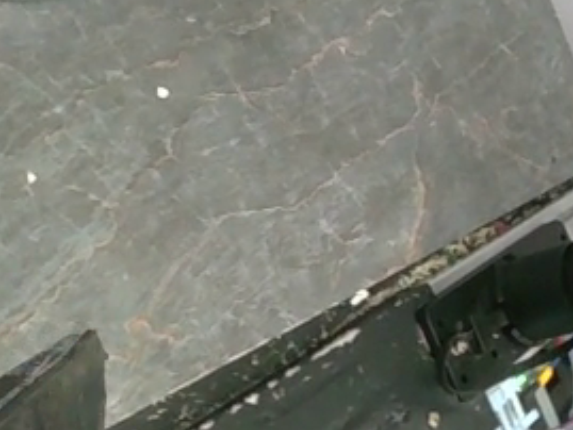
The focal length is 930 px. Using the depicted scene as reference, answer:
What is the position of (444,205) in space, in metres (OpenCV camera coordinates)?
(0.113, -0.007, 0.653)

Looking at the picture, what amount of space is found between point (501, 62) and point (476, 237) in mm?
168

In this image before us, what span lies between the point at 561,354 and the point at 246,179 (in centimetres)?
26.3

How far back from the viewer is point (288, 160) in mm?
566

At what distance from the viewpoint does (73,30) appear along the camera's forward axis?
49.2cm

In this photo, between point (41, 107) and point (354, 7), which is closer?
point (41, 107)

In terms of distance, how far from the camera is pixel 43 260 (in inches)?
17.53

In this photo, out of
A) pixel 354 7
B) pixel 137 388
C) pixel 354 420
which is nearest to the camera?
pixel 137 388

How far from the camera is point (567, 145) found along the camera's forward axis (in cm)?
78.5

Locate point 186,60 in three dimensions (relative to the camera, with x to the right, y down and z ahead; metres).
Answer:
(-0.056, -0.088, 0.535)

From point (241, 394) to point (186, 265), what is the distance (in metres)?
0.076

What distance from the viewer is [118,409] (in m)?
0.448

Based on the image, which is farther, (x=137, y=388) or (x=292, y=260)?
(x=292, y=260)

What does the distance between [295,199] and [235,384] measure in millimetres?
124

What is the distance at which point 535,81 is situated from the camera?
2.560ft

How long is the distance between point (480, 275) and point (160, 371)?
26.2 cm

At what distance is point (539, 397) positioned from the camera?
0.660 m

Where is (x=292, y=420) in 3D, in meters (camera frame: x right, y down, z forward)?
(0.004, 0.115, 0.512)

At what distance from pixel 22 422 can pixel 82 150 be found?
14.71 inches

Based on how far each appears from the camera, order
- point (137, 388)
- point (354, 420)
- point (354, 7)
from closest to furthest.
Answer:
point (137, 388) → point (354, 420) → point (354, 7)

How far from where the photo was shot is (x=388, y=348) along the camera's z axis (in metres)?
0.575

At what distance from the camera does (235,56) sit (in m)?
0.561
